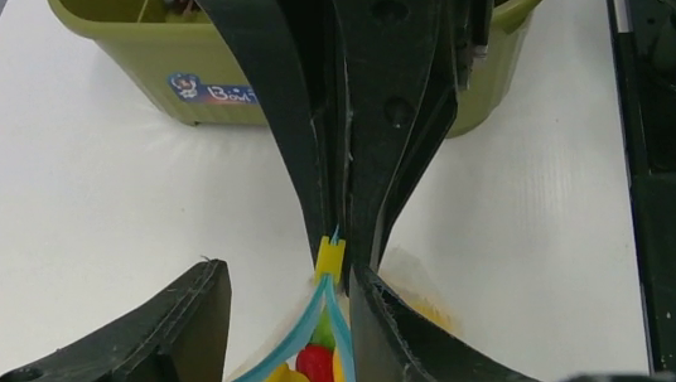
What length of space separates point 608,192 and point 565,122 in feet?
0.225

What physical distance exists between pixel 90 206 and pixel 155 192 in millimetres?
68

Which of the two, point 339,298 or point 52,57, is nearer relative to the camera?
point 339,298

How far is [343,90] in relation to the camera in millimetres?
146

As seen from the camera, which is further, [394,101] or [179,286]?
[394,101]

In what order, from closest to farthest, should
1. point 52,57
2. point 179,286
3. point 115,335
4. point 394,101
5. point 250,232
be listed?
point 115,335 → point 179,286 → point 394,101 → point 250,232 → point 52,57

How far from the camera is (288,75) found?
0.462ft

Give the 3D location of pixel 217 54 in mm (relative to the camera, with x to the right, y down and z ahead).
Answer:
(-85, -95, 382)

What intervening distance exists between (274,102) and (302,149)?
0.016 metres

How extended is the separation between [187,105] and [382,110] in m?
0.355

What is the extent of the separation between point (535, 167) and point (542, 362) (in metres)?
0.156

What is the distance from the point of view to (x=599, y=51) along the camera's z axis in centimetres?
49.5

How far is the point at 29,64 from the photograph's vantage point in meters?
0.609

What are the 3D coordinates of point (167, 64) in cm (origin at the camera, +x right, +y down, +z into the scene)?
(-12.9, -9.4, 40.6)

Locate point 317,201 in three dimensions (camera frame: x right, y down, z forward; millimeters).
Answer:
(-7, 3, 168)

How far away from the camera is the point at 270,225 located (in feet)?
1.539

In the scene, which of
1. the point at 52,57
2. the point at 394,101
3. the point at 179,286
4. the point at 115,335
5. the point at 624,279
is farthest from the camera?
the point at 52,57

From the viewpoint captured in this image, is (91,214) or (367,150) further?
(91,214)

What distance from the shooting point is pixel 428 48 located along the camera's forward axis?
124 mm

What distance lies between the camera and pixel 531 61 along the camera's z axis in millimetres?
499

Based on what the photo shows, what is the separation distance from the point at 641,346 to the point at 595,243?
0.078 meters

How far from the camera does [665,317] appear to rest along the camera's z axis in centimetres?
38.9

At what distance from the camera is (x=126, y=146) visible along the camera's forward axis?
0.531m
